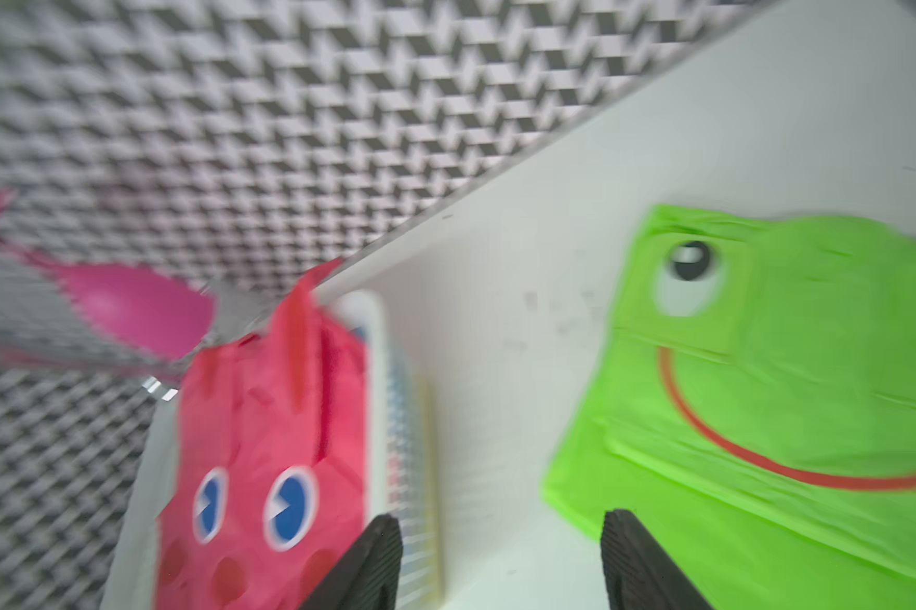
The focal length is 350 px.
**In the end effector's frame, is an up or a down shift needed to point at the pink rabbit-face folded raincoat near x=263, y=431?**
Move down.

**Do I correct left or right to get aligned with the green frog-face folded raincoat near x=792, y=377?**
Confirmed: right.

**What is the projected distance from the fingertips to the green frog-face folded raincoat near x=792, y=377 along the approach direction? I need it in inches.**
Around 3.9 in forward.

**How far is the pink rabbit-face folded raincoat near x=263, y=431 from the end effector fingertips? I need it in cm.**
25.0 cm, roughly.

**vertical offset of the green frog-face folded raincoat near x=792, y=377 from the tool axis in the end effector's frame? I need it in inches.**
Go 1.0 in down.

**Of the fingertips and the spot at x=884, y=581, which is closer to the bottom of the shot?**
The spot at x=884, y=581 is nearer the bottom of the shot than the fingertips.

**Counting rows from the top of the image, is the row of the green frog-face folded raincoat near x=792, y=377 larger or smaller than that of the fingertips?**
The row number is smaller for the green frog-face folded raincoat near x=792, y=377.

